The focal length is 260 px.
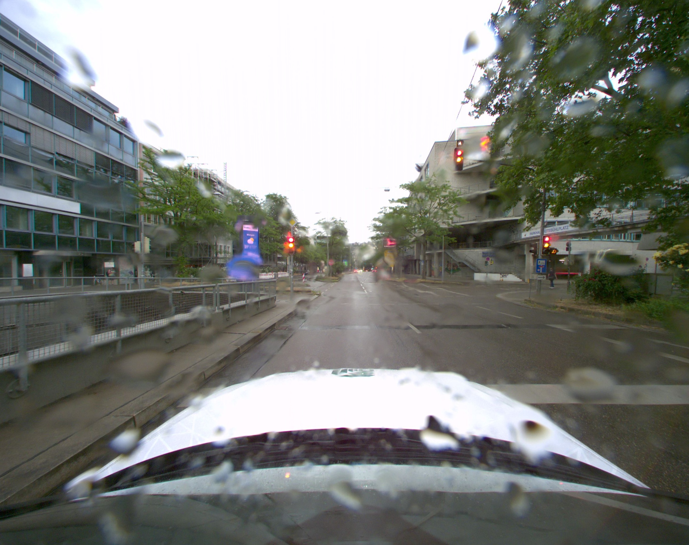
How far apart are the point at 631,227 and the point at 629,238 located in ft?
79.0

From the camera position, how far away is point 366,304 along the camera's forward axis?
12.1m

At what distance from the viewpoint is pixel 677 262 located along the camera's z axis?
23.2 ft

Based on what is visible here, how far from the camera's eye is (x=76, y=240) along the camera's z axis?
72.0ft

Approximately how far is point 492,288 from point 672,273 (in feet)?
57.6

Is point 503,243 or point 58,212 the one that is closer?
point 58,212

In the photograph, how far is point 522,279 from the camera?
33.9 meters

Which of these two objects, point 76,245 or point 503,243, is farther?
point 503,243

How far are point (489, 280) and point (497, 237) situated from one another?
11042 millimetres

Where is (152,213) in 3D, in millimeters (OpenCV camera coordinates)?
(-20097, -5738, 26285)

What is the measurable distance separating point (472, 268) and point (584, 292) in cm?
3171

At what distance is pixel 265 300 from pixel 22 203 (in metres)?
22.6

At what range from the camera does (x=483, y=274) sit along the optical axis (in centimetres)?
3685

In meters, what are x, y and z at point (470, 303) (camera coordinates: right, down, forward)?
(5.83, 1.55, 12.36)

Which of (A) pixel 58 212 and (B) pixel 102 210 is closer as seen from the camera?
(A) pixel 58 212

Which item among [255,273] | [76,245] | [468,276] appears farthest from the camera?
[468,276]

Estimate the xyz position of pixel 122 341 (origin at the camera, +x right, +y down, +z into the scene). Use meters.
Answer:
(-3.11, 0.95, 3.54)

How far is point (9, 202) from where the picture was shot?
17530mm

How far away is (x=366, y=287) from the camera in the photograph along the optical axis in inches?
1005

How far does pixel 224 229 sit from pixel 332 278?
59.3ft

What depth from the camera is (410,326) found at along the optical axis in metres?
7.32

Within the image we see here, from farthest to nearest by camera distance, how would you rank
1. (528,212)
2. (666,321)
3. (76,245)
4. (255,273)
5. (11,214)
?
(76,245)
(11,214)
(255,273)
(528,212)
(666,321)

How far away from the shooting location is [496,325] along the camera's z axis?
718 centimetres
